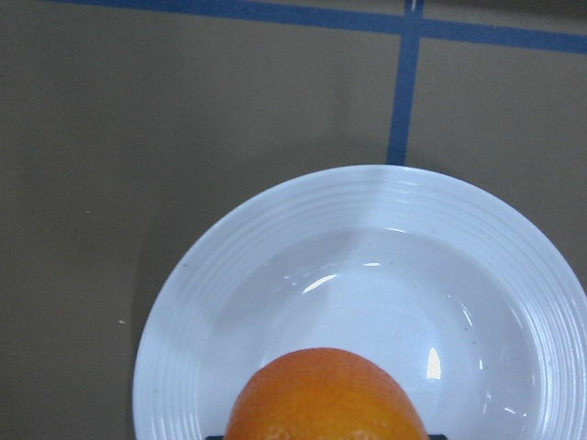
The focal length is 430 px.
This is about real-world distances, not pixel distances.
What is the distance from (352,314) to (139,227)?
0.396 ft

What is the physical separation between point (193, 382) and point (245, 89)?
14.8 cm

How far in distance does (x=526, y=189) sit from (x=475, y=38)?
85mm

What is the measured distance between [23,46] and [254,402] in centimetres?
21.5

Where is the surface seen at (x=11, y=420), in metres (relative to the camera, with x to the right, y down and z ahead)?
(-0.153, 0.107, 0.229)

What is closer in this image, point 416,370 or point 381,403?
point 381,403

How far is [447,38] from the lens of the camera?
0.736 feet

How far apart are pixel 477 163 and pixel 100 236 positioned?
0.668ft

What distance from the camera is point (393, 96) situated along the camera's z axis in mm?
225

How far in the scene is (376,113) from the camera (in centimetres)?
22.5

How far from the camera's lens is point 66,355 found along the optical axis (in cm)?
22.8

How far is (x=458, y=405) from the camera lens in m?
0.221

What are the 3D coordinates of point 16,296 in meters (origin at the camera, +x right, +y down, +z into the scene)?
(-0.148, 0.039, 0.227)

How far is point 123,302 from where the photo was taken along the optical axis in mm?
227

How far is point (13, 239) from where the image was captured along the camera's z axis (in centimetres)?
22.5

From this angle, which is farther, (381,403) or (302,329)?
(302,329)

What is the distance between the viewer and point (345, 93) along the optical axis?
0.736ft

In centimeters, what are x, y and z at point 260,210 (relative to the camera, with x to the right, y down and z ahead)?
(-1.5, -0.5, 19.0)

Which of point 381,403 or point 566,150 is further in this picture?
point 566,150

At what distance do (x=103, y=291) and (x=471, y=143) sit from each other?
211mm

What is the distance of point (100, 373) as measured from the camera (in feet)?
0.751
